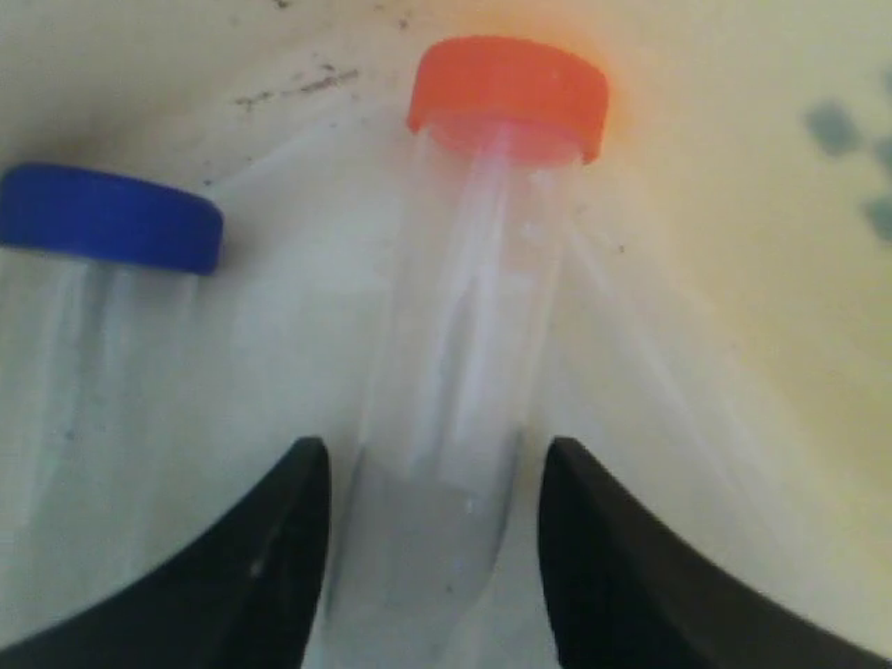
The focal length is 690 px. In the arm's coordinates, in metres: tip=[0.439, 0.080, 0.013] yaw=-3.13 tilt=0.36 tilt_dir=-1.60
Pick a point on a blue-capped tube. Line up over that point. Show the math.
Blue-capped tube: at (98, 279)
Spot straight below the gripper: (439, 477)
Offset right in the image ≈ -0.065 m
Offset up in the image ≈ 0.036 m
Image right, in the arm's axes = (cos(yaw), sin(yaw)) = (cos(-3.13), sin(-3.13)) = (-1.000, -0.012)
Image up, in the arm's axes = (-sin(yaw), cos(yaw)) = (0.012, -1.000)
Move = offset right * image right + offset up * image up = -0.065 * (-1.000, -0.012) + 0.036 * (0.012, -1.000) = (0.065, -0.035) m
Target = tip + move = (0.439, 0.080) + (0.065, -0.035) = (0.504, 0.045) m
Length of the move = sqrt(0.065^2 + (-0.035)^2) = 0.074 m
Lined up to begin with (within 0.02 m)? 0.074 >= 0.02, so no
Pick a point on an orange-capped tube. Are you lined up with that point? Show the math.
Orange-capped tube: at (481, 279)
Spot straight below the gripper: (439, 477)
Offset right in the image ≈ 0.006 m
Offset up in the image ≈ 0.037 m
Image right, in the arm's axes = (cos(yaw), sin(yaw)) = (cos(-3.13), sin(-3.13)) = (-1.000, -0.012)
Image up, in the arm's axes = (-sin(yaw), cos(yaw)) = (0.012, -1.000)
Move = offset right * image right + offset up * image up = 0.006 * (-1.000, -0.012) + 0.037 * (0.012, -1.000) = (-0.006, -0.037) m
Target = tip + move = (0.439, 0.080) + (-0.006, -0.037) = (0.433, 0.043) m
Length of the move = sqrt((-0.006)^2 + (-0.037)^2) = 0.037 m
Lined up (within 0.02 m)? 0.037 >= 0.02, so no
